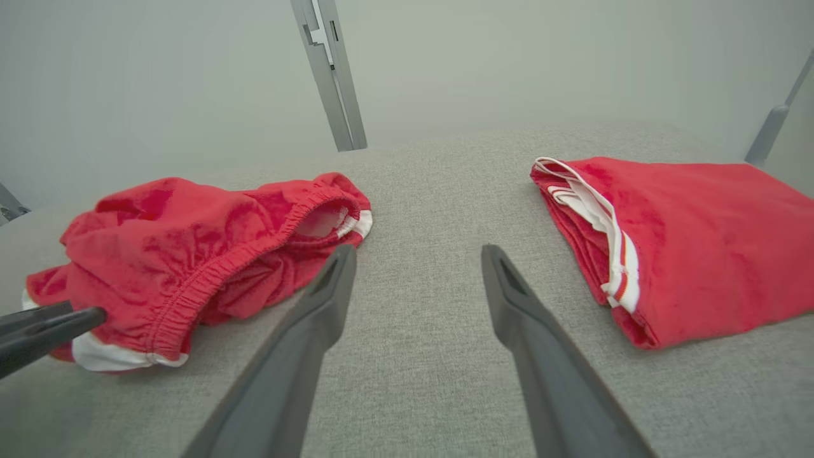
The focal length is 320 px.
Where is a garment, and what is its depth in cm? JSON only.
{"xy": [193, 253], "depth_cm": 18.8}
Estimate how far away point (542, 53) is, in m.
0.622
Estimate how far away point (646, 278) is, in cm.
17.4
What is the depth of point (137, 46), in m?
0.616
